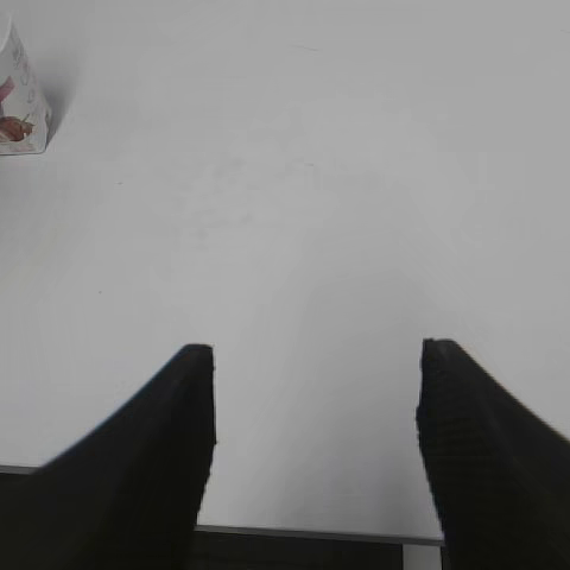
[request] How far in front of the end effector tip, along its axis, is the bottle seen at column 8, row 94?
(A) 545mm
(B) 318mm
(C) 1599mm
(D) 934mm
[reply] B
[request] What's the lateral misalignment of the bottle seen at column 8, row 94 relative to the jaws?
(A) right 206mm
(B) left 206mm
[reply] B
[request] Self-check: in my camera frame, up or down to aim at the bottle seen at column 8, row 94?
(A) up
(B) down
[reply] A
